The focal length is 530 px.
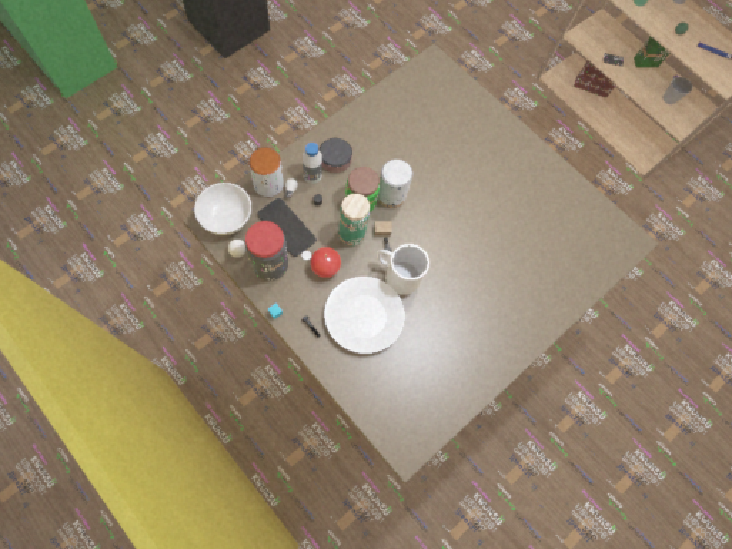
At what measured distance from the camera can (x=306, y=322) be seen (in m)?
1.196

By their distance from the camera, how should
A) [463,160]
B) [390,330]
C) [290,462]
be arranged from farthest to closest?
[290,462], [463,160], [390,330]

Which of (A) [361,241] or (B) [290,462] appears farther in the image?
(B) [290,462]

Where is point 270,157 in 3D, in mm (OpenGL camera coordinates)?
(-222, 271, -1226)

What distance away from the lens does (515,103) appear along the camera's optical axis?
2599 mm

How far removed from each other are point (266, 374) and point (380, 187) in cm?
105.4

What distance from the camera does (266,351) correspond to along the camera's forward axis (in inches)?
81.33

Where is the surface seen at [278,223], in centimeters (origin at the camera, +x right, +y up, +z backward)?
(-21.2, 12.5, -128.1)

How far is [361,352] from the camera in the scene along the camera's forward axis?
1.170 meters

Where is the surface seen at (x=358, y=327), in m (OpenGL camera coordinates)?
(-0.017, -0.121, -1.209)

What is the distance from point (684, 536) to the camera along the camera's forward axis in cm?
196.0

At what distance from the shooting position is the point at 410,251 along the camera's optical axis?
121.5 cm

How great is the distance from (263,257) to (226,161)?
1397mm

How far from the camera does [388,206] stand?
1.316 meters

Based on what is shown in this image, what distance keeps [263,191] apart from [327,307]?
331mm

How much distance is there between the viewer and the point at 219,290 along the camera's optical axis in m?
2.139

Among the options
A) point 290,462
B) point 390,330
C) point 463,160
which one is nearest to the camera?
point 390,330

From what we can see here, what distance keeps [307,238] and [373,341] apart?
29.6 centimetres

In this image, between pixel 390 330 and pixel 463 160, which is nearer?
pixel 390 330

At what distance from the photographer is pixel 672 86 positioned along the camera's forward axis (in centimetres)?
226.0

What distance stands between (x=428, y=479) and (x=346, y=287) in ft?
3.497

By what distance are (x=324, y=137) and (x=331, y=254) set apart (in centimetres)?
36.2
